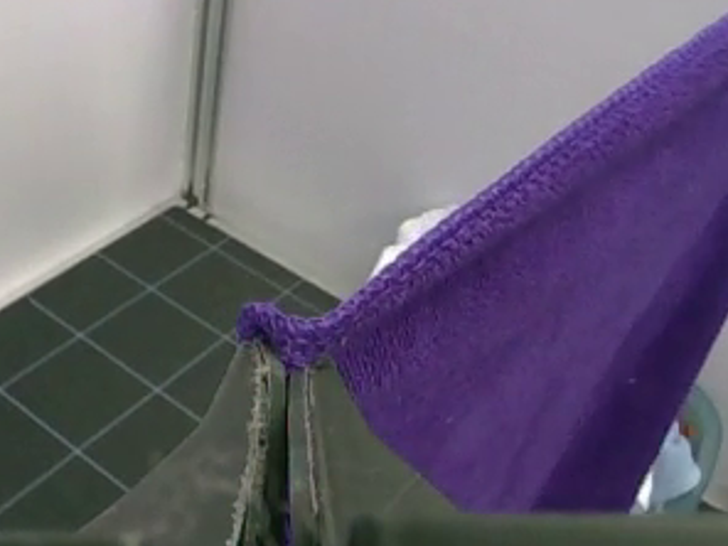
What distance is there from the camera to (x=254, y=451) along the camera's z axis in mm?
98

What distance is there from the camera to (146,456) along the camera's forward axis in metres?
0.876

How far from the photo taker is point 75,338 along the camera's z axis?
3.185ft

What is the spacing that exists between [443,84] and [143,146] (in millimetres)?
362

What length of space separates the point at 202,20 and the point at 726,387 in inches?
26.53

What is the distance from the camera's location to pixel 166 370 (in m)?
0.961

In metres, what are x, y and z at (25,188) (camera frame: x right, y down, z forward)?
(-0.347, -0.087, 0.969)

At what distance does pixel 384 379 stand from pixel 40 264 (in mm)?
943

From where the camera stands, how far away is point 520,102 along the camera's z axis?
934 mm

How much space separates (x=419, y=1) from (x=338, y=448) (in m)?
0.890

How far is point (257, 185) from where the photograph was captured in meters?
1.175

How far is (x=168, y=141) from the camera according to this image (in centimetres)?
114.3

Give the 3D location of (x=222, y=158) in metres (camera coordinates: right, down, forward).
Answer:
(-0.176, -0.142, 1.187)

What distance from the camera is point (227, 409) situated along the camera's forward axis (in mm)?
110

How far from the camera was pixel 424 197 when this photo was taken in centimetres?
104.8

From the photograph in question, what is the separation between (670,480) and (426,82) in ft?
1.448

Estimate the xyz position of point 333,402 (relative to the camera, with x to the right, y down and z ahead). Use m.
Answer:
(-0.004, 0.015, 0.113)

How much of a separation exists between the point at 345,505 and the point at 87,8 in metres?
0.927
